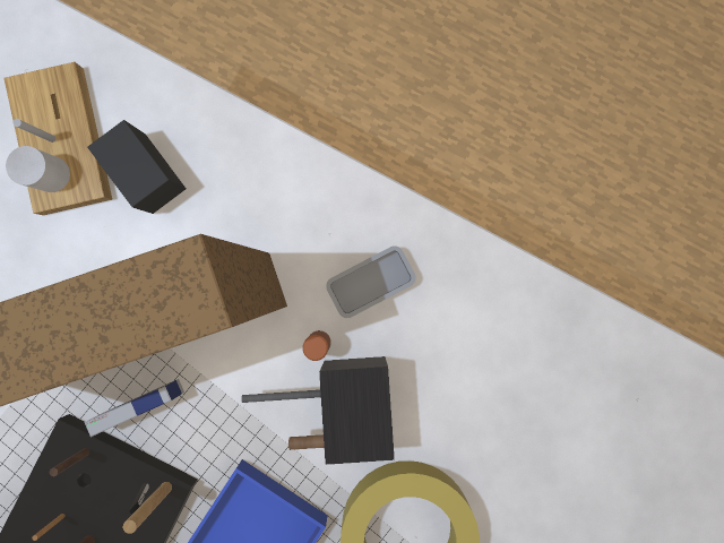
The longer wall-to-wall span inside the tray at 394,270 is 2.6 inches.
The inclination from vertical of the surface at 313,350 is 90 degrees.
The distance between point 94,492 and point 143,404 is 3.6 inches.
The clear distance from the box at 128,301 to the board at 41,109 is 3.5 inches.
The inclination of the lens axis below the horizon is 89 degrees.
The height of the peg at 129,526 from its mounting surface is 2.2 inches.
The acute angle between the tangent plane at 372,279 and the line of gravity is 90 degrees.
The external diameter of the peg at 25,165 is 1.2 inches.
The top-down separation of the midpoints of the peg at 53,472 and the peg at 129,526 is 2.9 inches.
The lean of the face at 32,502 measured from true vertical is 90 degrees.
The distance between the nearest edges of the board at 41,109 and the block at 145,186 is 0.3 inches.
